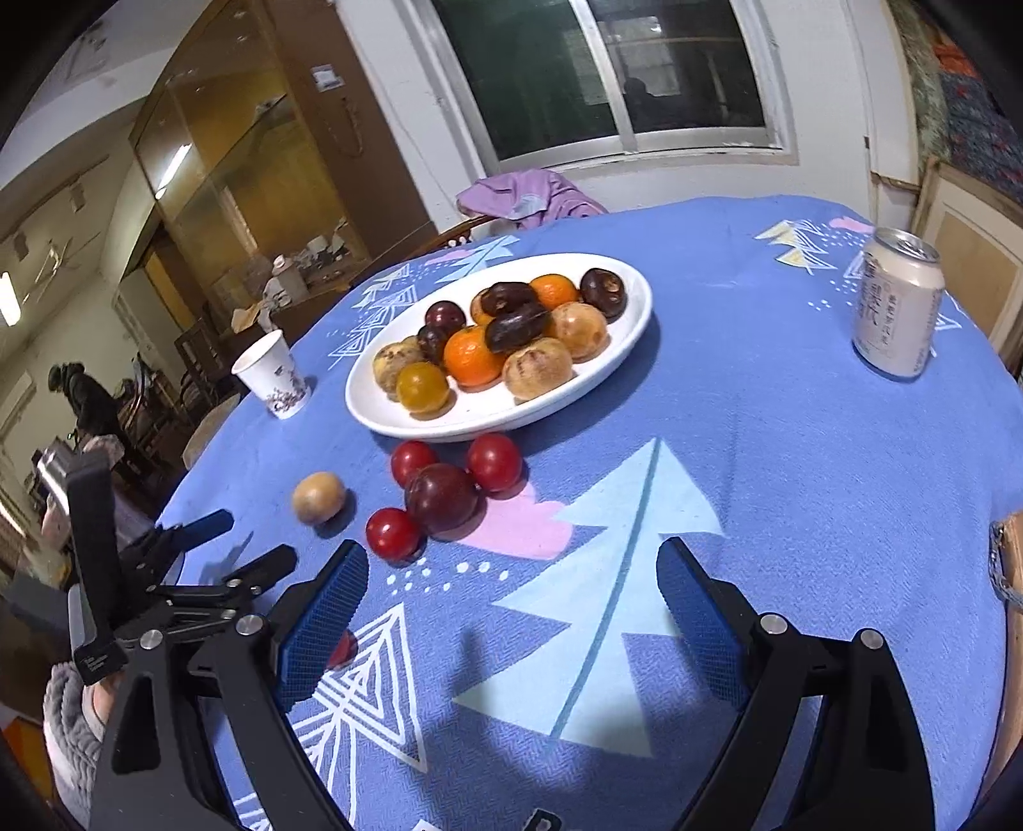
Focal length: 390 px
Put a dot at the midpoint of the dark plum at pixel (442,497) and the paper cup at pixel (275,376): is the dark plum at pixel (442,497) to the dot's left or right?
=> Right
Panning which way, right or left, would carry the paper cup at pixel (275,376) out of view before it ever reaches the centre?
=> Right
